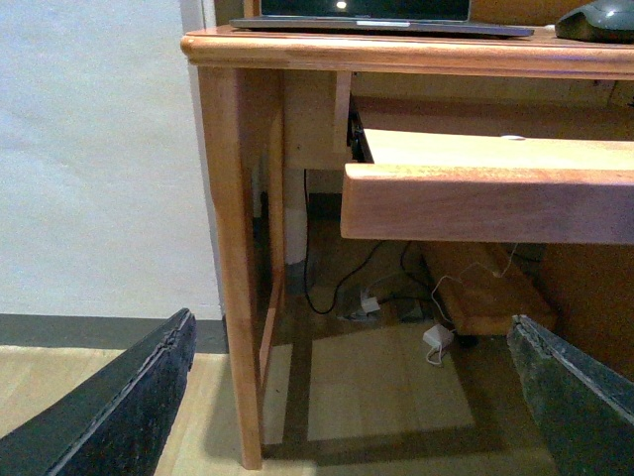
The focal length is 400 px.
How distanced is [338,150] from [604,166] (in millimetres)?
241

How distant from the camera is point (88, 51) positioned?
0.634m

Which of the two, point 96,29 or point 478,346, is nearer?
point 96,29

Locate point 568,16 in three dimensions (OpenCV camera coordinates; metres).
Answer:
(0.289, -0.261, 0.450)

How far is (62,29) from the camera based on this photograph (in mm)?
617

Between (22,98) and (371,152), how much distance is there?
66.9 centimetres

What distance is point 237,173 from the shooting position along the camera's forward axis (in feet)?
1.437

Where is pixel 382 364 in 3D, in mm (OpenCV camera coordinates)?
(165, 301, 985)

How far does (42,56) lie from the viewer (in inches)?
25.12

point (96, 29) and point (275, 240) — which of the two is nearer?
point (96, 29)

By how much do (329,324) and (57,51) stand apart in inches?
33.30

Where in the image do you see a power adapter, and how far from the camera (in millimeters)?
(436, 338), 1031 millimeters

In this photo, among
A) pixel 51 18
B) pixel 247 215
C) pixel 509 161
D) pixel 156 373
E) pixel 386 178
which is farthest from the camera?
pixel 51 18

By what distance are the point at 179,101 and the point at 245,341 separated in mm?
418

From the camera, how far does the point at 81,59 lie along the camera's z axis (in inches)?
25.21

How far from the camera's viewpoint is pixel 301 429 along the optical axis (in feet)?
2.715

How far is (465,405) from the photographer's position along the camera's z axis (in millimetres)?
886

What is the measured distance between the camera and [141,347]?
0.081 metres
